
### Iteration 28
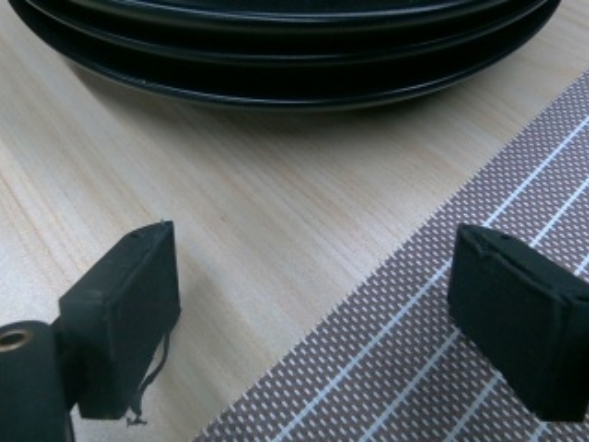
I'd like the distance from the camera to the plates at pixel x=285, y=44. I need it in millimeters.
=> 94 mm.
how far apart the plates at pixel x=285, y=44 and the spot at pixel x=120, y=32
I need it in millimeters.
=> 42 mm.
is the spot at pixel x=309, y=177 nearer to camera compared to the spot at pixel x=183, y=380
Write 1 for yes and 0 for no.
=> 0

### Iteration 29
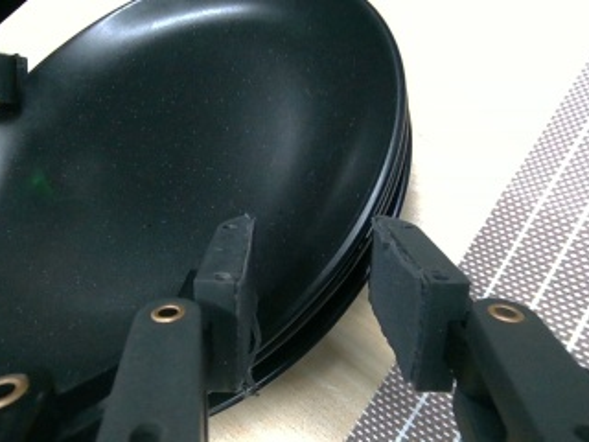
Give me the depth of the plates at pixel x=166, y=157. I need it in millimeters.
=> 196 mm.
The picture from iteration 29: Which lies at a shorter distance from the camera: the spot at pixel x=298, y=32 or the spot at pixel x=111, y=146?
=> The spot at pixel x=298, y=32.

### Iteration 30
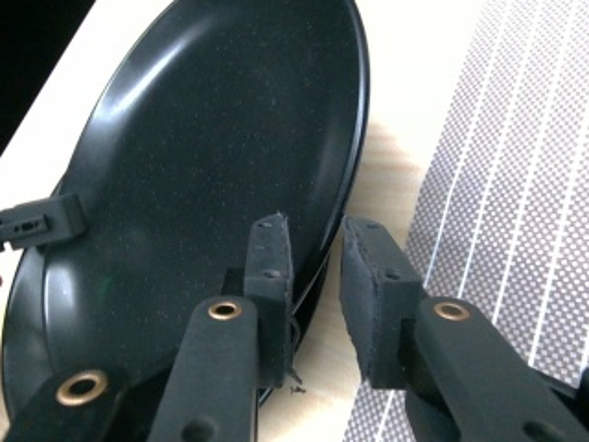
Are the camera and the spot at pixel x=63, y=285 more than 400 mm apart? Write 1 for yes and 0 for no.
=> 0
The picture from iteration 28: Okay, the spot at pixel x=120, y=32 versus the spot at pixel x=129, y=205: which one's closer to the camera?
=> The spot at pixel x=120, y=32.
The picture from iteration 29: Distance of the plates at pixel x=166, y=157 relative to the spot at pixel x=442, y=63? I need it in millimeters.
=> 139 mm.

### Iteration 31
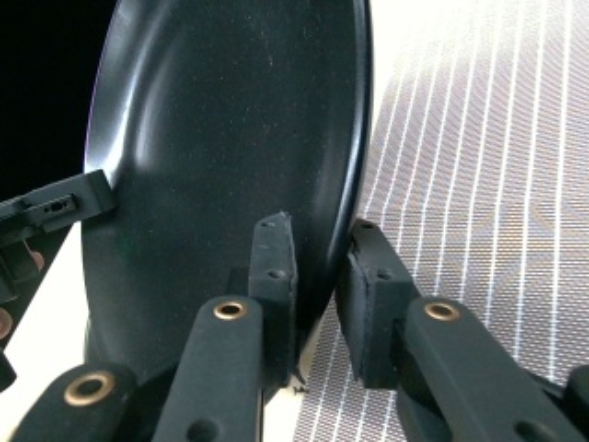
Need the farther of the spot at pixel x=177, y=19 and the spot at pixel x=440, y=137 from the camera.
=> The spot at pixel x=440, y=137.
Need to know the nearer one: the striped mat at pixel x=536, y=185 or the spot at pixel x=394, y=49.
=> The striped mat at pixel x=536, y=185.
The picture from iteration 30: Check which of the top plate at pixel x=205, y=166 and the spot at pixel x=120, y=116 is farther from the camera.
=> The spot at pixel x=120, y=116.
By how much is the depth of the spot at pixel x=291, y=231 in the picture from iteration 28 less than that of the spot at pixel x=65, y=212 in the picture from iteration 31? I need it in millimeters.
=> 103 mm.

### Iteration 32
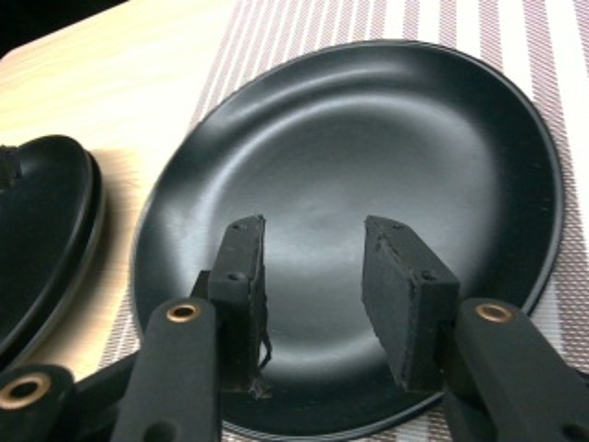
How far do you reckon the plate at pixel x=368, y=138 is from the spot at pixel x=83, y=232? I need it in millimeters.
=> 185 mm.
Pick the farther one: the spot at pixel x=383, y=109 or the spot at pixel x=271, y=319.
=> The spot at pixel x=383, y=109.
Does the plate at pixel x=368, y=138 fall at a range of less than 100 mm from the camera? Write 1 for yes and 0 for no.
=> 0
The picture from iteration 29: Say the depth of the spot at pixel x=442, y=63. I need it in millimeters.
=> 188 mm.
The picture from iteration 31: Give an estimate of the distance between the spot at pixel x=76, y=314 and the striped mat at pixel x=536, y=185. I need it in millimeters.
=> 457 mm.
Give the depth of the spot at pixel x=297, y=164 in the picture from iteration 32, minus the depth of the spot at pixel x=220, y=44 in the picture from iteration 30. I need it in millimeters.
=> 43 mm.
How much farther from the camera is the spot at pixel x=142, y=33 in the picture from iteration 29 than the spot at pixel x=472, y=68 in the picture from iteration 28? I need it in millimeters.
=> 101 mm.
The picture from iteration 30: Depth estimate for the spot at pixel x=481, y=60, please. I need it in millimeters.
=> 183 mm.
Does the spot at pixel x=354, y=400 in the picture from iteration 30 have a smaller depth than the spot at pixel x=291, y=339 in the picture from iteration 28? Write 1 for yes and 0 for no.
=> 0
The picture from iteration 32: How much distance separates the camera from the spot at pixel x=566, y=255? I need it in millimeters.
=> 161 mm.
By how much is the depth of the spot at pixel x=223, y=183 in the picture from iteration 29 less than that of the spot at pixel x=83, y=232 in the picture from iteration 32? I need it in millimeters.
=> 71 mm.
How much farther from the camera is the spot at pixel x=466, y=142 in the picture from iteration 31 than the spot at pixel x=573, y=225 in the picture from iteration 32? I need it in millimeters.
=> 74 mm.
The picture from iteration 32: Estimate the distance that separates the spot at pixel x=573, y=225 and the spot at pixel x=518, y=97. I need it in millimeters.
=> 59 mm.
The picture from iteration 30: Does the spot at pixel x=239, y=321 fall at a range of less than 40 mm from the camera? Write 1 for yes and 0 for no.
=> 0
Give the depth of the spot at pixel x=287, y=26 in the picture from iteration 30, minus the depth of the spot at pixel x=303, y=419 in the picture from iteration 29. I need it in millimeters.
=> 39 mm.
